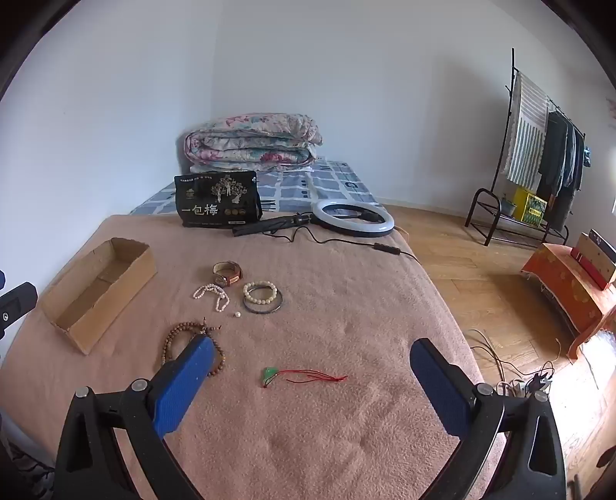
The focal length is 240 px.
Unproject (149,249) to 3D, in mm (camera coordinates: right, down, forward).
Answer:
(-323, -36, 401)

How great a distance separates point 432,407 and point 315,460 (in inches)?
6.77

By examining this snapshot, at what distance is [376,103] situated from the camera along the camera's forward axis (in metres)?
1.370

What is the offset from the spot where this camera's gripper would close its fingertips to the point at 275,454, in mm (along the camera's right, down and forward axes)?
(-40, 177, 76)

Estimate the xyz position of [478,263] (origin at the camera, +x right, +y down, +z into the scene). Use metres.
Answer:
(1.090, -0.023, 1.247)

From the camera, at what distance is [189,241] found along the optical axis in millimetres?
546

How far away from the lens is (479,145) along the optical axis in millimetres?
1492

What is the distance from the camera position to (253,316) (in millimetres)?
375

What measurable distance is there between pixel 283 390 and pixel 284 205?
2.113ft

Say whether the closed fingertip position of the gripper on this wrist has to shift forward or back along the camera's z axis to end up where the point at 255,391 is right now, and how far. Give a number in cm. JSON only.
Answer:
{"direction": "forward", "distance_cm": 14.0}

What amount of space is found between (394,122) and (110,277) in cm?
187.2

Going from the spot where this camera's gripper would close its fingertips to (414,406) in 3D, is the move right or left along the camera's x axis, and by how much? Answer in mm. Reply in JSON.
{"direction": "right", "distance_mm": 140}

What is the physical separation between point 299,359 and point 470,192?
2.245 m

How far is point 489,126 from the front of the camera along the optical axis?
137.0cm

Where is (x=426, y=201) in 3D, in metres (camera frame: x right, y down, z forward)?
(1.017, -0.571, 1.833)

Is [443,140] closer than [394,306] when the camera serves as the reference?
No

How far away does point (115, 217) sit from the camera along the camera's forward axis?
0.613 meters

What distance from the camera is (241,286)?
432 millimetres

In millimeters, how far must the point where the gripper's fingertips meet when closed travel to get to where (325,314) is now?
267

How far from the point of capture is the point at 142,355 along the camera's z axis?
278 mm

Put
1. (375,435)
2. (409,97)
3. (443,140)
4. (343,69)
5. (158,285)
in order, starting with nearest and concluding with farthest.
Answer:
(375,435), (158,285), (343,69), (409,97), (443,140)

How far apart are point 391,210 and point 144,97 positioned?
5.826 feet

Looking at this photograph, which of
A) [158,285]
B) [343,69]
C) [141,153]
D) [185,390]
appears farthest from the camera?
[343,69]

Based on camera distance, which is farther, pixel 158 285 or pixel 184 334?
pixel 158 285

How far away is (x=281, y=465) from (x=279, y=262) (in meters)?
0.386

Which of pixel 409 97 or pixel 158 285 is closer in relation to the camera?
pixel 158 285

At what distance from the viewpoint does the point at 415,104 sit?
1.351 metres
